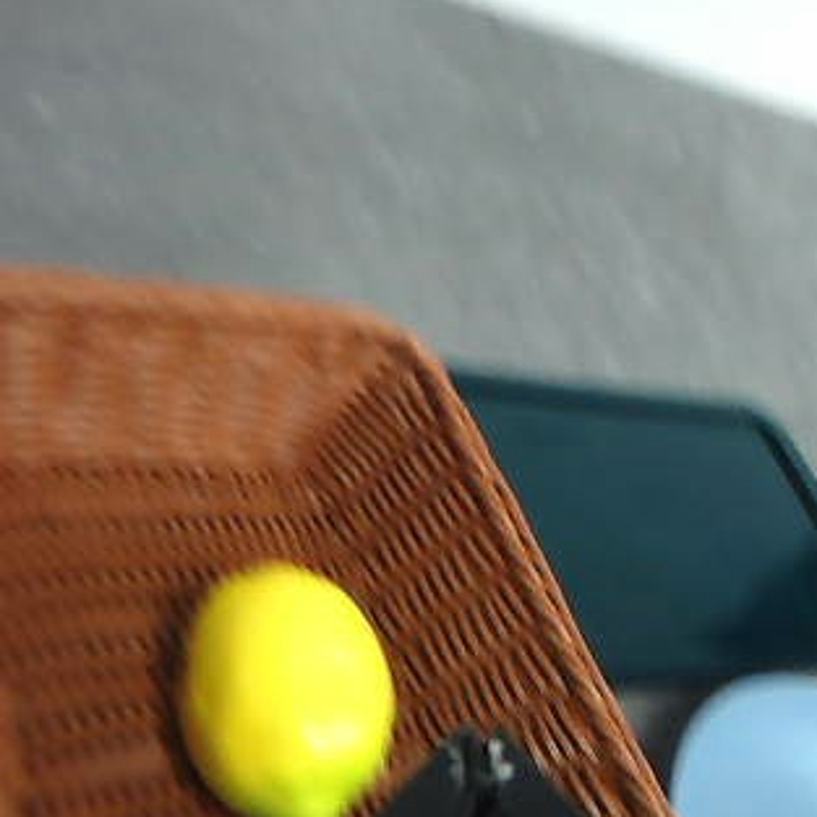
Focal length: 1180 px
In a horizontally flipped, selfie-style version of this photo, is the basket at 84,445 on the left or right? Right.
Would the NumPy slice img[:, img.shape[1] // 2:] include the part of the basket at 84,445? No.
